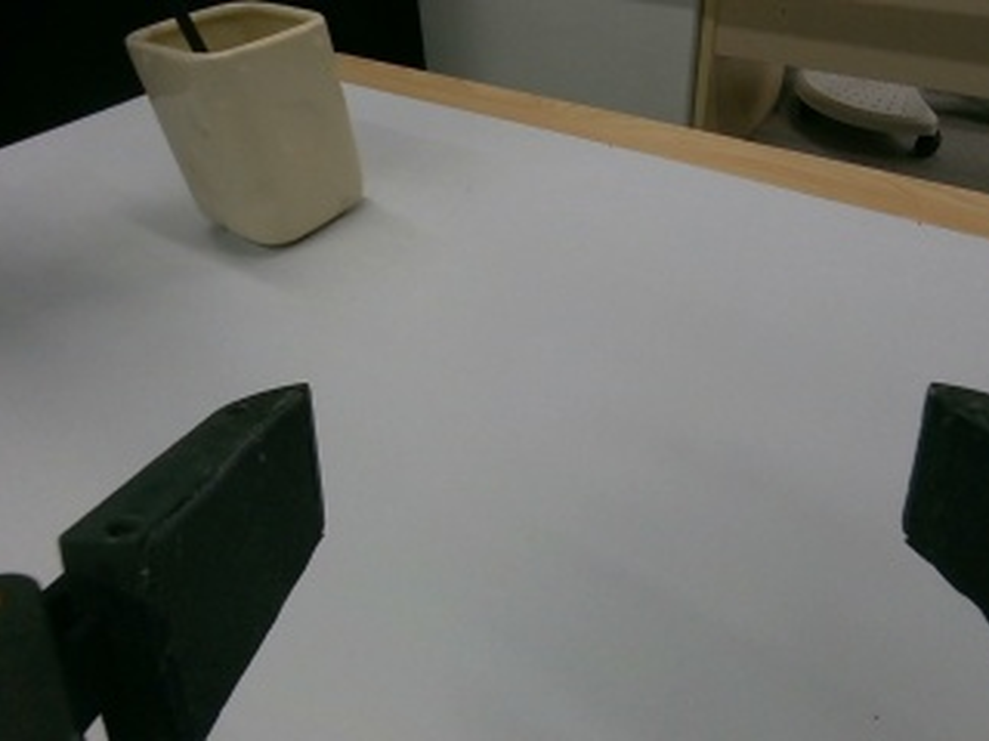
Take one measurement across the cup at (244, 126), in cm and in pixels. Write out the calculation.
Physical span ≈ 9.3 cm
Edge pixels: (174, 150), (341, 94)
Span in pixels = √((341 - 174)² + (150 - 94)²) = 176 px
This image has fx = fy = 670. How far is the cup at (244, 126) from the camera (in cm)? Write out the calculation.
Depth = focal length · physical span / span in pixels = 670 · 9.3 / 176 = 35.4 cm
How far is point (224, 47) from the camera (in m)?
0.374
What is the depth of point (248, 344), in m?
0.322
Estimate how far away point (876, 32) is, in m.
1.250
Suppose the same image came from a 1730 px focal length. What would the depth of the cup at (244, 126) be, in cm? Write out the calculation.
Depth = focal length · physical span / span in pixels = 1730 · 9.3 / 176 = 91.4 cm
